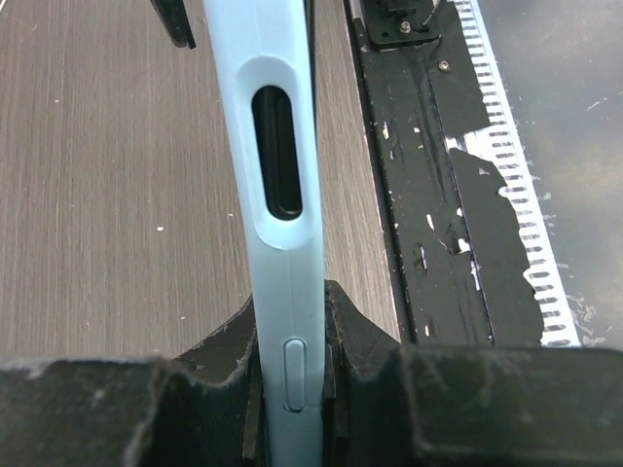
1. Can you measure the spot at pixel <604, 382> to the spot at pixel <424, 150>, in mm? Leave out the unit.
368
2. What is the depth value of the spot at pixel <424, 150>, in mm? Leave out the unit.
382
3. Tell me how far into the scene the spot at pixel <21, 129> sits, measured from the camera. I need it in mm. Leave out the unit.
394
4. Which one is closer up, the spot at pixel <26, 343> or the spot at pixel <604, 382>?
spot at pixel <604, 382>
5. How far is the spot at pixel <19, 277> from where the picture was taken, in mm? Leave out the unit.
352
